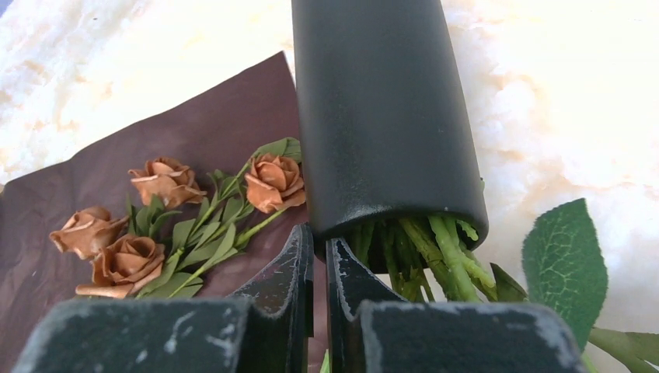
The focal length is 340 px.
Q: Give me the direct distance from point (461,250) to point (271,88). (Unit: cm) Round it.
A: About 23 cm, straight-line.
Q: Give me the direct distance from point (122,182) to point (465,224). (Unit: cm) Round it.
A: About 32 cm, straight-line.
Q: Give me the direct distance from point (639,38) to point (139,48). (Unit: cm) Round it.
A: About 45 cm, straight-line.
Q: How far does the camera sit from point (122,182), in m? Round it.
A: 0.32 m from the camera.
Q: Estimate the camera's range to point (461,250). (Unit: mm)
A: About 126 mm from the camera.
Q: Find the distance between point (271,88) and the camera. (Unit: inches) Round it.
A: I'd estimate 12 in.
